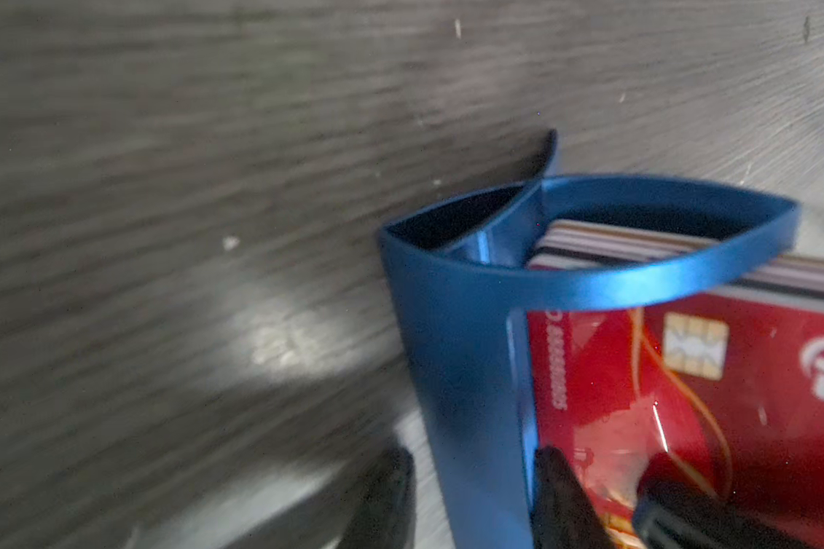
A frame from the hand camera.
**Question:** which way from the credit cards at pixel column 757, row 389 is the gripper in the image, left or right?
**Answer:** Left

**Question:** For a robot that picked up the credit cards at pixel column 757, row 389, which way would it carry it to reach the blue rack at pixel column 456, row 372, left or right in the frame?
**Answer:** Left

